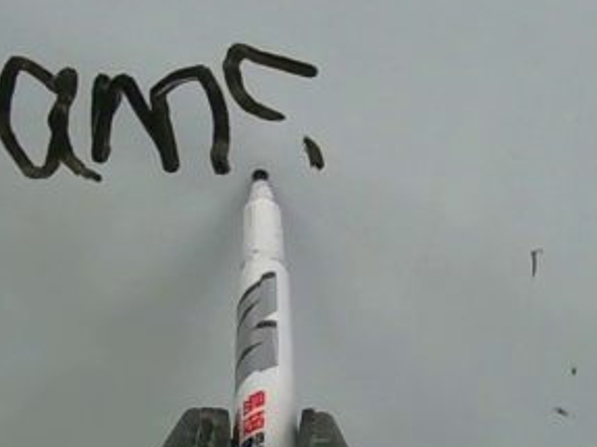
**Question:** Range to the point at (63, 271)?
[A] 21 cm
[B] 10 cm
**Answer:** [A]

**Question:** I'd like the distance from the camera to the point at (406, 310).
[A] 37 cm
[B] 21 cm
**Answer:** [B]

**Question:** Looking at this photo, what's the depth of the point at (302, 439)?
[A] 12 cm
[B] 8 cm
[C] 5 cm
**Answer:** [A]

**Question:** how far the point at (543, 111) from the point at (63, 271)
[A] 11 cm
[B] 23 cm
[C] 5 cm
**Answer:** [A]

**Question:** If you stretched a string from the point at (452, 256) straight to the point at (406, 310), how long would it be?
[A] 2 cm
[B] 4 cm
**Answer:** [A]

